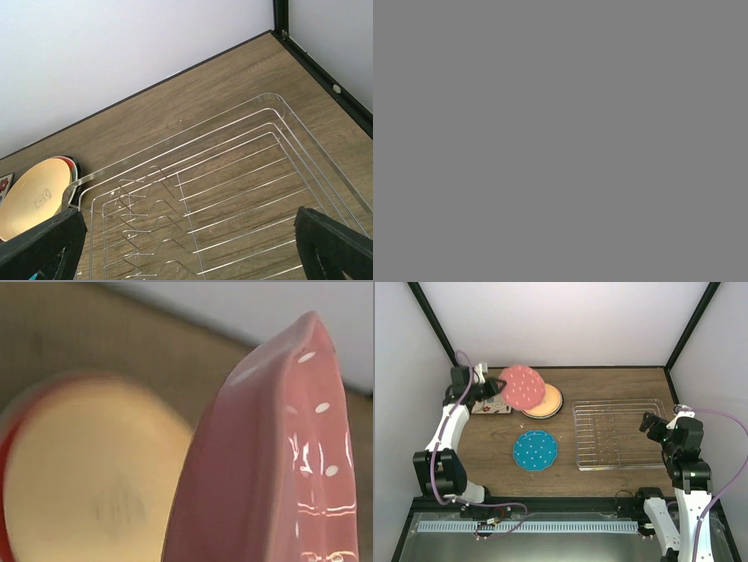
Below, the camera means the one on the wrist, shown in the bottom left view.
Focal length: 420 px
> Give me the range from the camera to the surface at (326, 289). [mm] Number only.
572
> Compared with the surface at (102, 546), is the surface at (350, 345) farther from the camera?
Yes.
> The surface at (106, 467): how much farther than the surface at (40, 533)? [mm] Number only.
64
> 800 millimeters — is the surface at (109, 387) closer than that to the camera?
Yes.
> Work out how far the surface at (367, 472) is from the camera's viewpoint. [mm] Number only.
732
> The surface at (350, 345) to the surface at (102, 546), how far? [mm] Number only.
576
